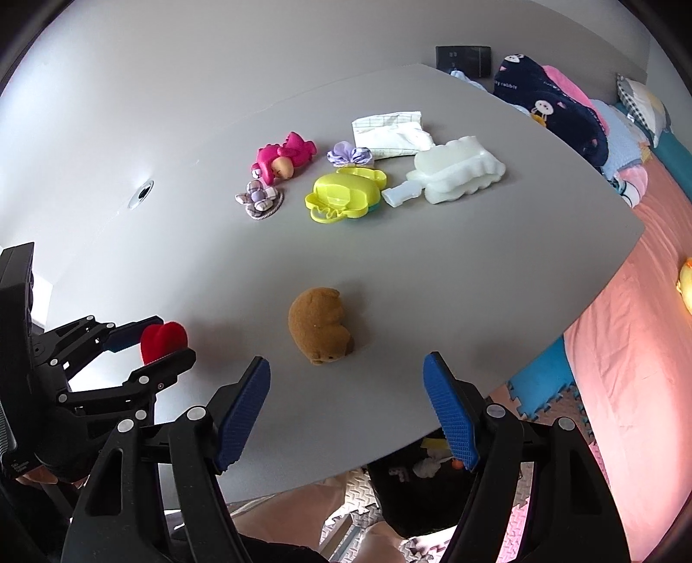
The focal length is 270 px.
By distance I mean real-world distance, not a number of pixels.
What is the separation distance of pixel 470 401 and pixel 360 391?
89 millimetres

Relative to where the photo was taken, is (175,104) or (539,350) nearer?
(539,350)

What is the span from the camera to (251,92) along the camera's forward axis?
1.086 ft

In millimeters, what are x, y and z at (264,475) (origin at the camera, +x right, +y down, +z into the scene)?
(-54, 123, 141)

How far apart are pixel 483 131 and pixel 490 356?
25.9 centimetres

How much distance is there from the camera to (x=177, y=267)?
23.4cm

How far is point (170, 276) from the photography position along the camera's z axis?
0.231 meters

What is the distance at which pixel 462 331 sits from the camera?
159 mm

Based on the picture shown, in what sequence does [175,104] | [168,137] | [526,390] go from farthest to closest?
[526,390]
[168,137]
[175,104]

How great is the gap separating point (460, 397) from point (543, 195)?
0.742 ft

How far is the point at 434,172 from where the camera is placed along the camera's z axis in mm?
187

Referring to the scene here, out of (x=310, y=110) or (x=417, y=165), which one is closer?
(x=417, y=165)

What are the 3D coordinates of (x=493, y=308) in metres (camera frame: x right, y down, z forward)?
(0.100, 0.011, 0.161)

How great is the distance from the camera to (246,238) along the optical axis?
0.228m

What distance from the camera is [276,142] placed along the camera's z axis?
29.5 centimetres

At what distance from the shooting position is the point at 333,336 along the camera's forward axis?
147mm

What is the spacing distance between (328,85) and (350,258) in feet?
1.228

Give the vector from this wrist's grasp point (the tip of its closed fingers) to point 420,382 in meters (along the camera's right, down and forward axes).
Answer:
(0.045, 0.019, 0.022)

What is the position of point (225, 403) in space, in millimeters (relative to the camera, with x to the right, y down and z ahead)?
(-40, 38, 77)

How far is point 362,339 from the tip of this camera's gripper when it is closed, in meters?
0.042

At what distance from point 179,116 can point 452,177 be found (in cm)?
42.9

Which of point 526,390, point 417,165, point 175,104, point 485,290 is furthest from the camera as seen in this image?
point 526,390

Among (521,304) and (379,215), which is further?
(379,215)

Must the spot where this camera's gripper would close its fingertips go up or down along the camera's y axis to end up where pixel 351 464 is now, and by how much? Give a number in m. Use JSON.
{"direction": "down", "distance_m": 0.068}

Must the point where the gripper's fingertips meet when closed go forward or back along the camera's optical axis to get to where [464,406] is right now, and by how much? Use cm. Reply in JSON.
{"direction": "back", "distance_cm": 5.4}

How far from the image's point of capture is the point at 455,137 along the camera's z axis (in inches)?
9.50

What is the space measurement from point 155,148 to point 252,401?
47.6cm
